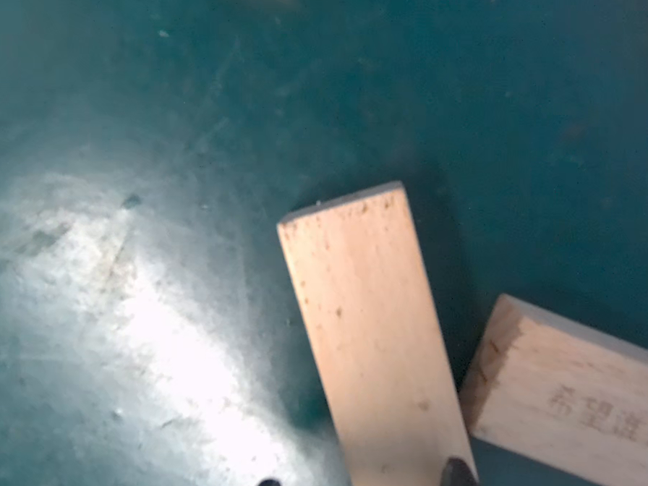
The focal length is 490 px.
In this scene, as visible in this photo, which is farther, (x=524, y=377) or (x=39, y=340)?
(x=39, y=340)

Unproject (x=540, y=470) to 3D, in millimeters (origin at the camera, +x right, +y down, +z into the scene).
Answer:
(49, 48, 108)

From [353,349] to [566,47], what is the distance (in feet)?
0.223

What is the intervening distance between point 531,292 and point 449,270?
18 mm

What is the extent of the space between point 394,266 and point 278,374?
3.8cm

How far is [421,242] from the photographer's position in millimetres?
101

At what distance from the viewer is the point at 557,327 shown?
90mm

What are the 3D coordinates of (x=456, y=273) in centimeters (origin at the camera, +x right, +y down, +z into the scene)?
(2.8, 0.6, 10.1)

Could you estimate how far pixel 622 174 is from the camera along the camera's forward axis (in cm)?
9.4

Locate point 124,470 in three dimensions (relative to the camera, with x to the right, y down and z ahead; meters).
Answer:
(-0.045, 0.049, 0.116)

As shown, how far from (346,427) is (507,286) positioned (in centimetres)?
4.3

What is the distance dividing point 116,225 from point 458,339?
7.6 cm

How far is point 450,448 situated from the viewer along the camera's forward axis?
0.096 meters

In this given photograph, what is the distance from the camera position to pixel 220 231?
10.4 cm

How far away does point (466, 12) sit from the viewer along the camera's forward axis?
91mm

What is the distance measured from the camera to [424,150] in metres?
0.097

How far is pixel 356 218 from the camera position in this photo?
0.088 metres

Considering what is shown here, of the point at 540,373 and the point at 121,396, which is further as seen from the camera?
the point at 121,396

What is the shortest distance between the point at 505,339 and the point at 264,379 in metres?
0.052

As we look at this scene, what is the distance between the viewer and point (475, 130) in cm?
9.5

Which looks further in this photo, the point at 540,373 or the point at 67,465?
the point at 67,465
